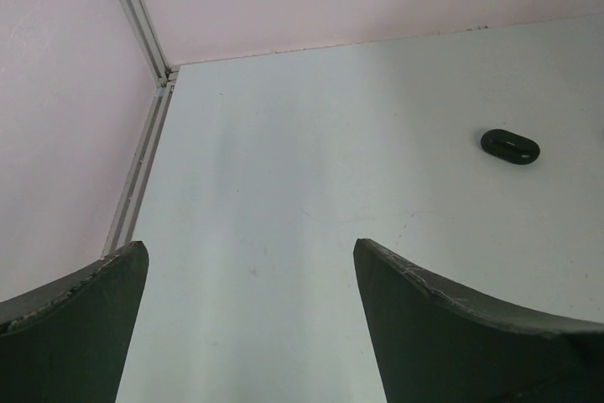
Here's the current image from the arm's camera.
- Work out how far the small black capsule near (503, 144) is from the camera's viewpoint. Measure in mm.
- ~459 mm
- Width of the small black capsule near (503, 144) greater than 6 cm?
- no
